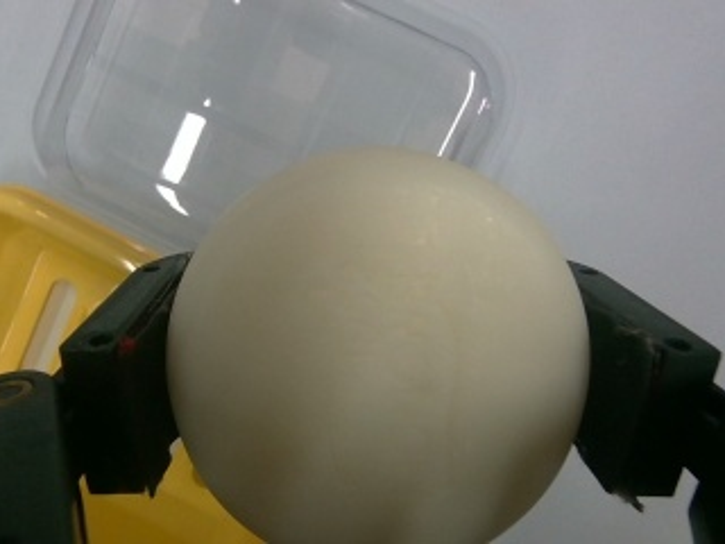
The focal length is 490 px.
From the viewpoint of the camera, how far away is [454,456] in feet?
0.228

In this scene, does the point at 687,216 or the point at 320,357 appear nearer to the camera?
the point at 320,357

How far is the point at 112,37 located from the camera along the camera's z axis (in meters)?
0.158

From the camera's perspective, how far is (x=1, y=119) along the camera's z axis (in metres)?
0.160

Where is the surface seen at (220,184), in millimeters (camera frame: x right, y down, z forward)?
(-48, -29, 162)

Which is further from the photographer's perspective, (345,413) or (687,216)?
(687,216)

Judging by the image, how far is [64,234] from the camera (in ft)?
0.418

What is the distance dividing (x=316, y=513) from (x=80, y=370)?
0.126 ft

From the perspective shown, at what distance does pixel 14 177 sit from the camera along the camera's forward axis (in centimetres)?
16.2

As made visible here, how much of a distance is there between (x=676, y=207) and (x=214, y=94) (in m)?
0.153

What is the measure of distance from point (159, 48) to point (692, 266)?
187 millimetres

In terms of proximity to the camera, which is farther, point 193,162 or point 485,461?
point 193,162

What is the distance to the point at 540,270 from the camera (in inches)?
2.90

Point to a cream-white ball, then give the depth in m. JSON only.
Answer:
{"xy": [379, 341], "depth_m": 0.067}

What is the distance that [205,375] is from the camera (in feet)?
0.232

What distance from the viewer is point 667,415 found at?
0.070 metres

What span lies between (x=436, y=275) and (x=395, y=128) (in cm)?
10.3

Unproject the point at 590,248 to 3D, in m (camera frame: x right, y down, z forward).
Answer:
(0.073, -0.008, 0.165)
